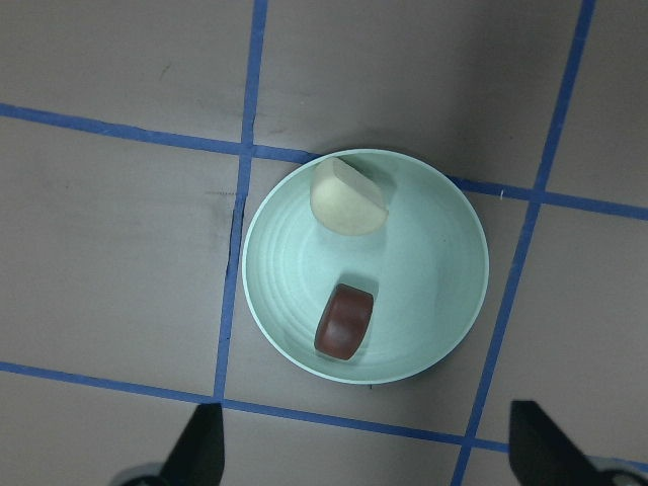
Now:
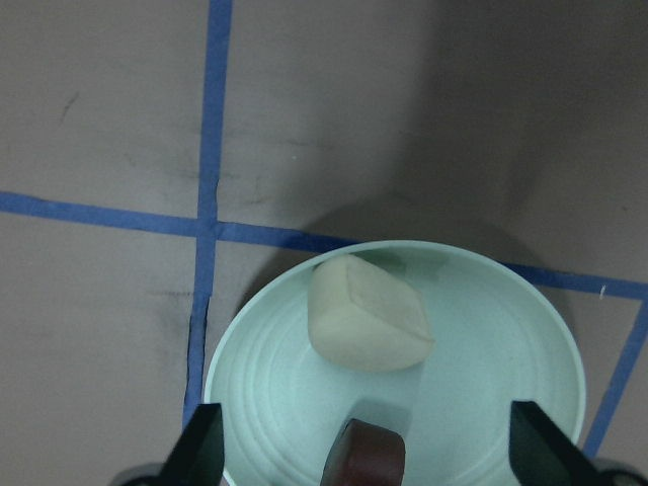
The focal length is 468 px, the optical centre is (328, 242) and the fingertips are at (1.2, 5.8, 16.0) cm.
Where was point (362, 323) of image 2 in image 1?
[342, 191]
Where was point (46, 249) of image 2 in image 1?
[143, 163]
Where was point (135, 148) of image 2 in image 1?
[204, 96]
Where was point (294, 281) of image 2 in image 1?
[301, 181]
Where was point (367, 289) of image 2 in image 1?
[346, 174]
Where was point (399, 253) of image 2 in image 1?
[367, 162]
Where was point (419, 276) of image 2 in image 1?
[381, 181]
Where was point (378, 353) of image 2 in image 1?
[353, 216]
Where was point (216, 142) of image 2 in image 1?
[254, 93]
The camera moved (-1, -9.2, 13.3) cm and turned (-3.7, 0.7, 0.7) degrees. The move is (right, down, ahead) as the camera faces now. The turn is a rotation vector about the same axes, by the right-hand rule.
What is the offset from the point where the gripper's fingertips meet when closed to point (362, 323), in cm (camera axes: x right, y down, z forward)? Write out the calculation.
Match in image 1: (342, 191)
Lens distortion: small
Without the rotation = (342, 191) rotated by (3.7, -0.7, -0.7) degrees = (336, 160)
Parallax in y = 160 − 323 = -163 px
Pixels from centre = 160 − 242 = -82 px
Depth = (focal length × move down − pixels from centre × move ahead) / parallax = (468 × (-9.2) − (-82) × 13.3) / (-163) = (-4305.6 − (-1090.6)) / (-163) = -3215 / (-163) = 19.7 cm
Right of the camera = (x − centre x) × depth / focal length = (362 − 328) × 19.7 / 468 = 1.4 cm
Down from the camera = (y − centre y) × depth / focal length = (323 − 242) × 19.7 / 468 = 3.4 cm
From the fingertips = (right, down, depth) − fingertips = (1.4, 3.4, 19.7) − (1.2, 5.8, 16.0) = (0.2, -2.4, 3.7) cm
Between the fingers? no
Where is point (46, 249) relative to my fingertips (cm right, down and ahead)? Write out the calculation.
Match in image 1: (143, 163)
Lens distortion: small
Without the rotation = (143, 163) rotated by (3.7, -0.7, -0.7) degrees = (133, 133)
Parallax in y = 133 − 249 = -116 px
Pixels from centre = 133 − 242 = -109 px
Depth = (focal length × move down − pixels from centre × move ahead) / parallax = (468 × (-9.2) − (-109) × 13.3) / (-116) = (-4305.6 − (-1449.7)) / (-116) = -2855.9 / (-116) = 24.6 cm
Right of the camera = (x − centre x) × depth / focal length = (46 − 328) × 24.6 / 468 = -14.8 cm
Down from the camera = (y − centre y) × depth / focal length = (249 − 242) × 24.6 / 468 = 0.4 cm
From the fingertips = (right, down, depth) − fingertips = (-14.8, 0.4, 24.6) − (1.2, 5.8, 16.0) = (-16.0, -5.4, 8.6) cm
Between the fingers? no
